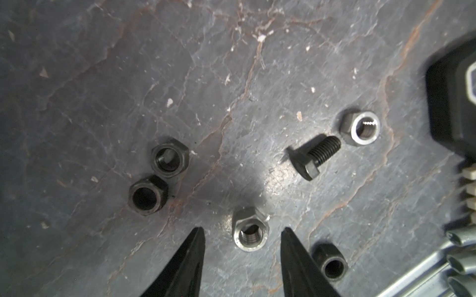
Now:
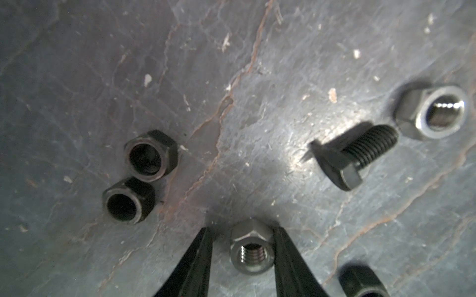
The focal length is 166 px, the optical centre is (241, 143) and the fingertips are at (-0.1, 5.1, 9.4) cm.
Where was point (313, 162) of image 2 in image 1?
[288, 162]
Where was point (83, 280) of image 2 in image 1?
[95, 273]
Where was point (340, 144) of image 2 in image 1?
[306, 149]
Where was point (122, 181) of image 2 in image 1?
[145, 178]
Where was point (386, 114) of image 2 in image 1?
[334, 129]
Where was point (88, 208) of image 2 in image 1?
[109, 203]
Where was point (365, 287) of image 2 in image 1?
[329, 257]
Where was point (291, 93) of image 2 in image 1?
[272, 114]
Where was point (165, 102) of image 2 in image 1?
[182, 118]
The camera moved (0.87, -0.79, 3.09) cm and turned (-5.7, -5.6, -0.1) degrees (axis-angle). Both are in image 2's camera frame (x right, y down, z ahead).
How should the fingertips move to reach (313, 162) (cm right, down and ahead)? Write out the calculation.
Match in image 1: (288, 162)
Lens distortion: small
Without the rotation = (288, 162) rotated by (5.7, 5.6, 0.1) degrees = (306, 146)
Shift in y = 146 - 162 = -16 px
Pixels from centre = 146 - 143 = 3 px
Depth = (focal length · move down - pixels from centre · move ahead) / shift = (166 · (-0.79) - 3 · 3.09) / (-16) = (-131.14 - 9.27) / (-16) = -140.41 / (-16) = 8.8 cm
Right of the camera = (x - centre x) · depth / focal length = (313 - 241) · 8.8 / 166 = 3.8 cm
Down from the camera = (y - centre y) · depth / focal length = (162 - 143) · 8.8 / 166 = 1.0 cm
From the fingertips = (right, down, depth) - fingertips = (3.8, 1.0, 8.8) - (-0.1, 5.1, 9.4) = (3.9, -4.1, -0.6) cm
Between the fingers? no
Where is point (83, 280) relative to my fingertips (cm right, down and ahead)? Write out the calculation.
Match in image 1: (95, 273)
Lens distortion: small
Without the rotation = (95, 273) rotated by (5.7, 5.6, 0.1) degrees = (129, 240)
Shift in x = 129 - 83 = 46 px
Pixels from centre = 129 - 241 = -112 px
Depth = (focal length · move right - pixels from centre · move ahead) / shift = (166 · 0.87 - (-112) · 3.09) / 46 = (144.42 - (-346.08)) / 46 = 490.5 / 46 = 10.7 cm
Right of the camera ≈ -10.2 cm
Down from the camera ≈ 8.3 cm
From the fingertips = (right, down, depth) - fingertips = (-10.2, 8.3, 10.7) - (-0.1, 5.1, 9.4) = (-10.1, 3.2, 1.3) cm
Between the fingers? no
